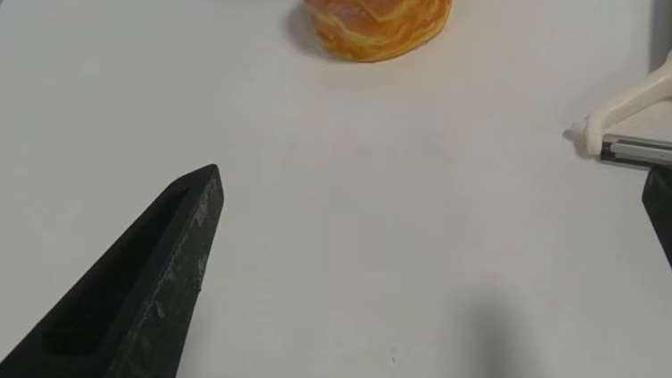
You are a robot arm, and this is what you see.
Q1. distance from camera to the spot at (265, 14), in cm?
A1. 34.0 centimetres

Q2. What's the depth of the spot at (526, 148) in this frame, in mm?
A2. 229 millimetres

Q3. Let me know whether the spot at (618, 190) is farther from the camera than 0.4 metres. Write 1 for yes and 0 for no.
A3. 0

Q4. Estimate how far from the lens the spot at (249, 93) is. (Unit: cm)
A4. 29.5 centimetres

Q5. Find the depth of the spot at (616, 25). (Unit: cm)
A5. 26.3 centimetres

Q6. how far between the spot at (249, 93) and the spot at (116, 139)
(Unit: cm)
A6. 6.9 centimetres

